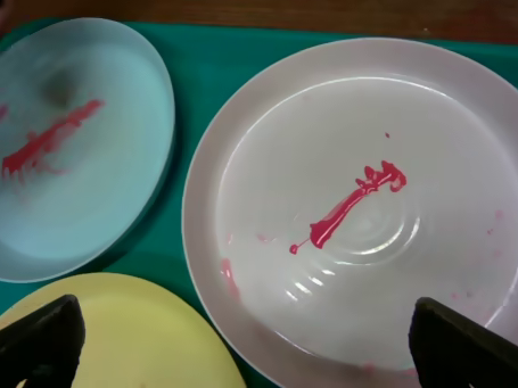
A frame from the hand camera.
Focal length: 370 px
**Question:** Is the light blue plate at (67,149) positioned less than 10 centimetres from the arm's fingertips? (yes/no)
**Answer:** no

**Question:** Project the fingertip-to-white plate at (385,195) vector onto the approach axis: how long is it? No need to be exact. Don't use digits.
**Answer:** ten centimetres

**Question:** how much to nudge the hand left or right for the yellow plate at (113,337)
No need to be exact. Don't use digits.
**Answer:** eight centimetres to the left

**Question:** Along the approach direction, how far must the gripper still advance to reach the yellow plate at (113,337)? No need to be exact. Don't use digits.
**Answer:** eight centimetres

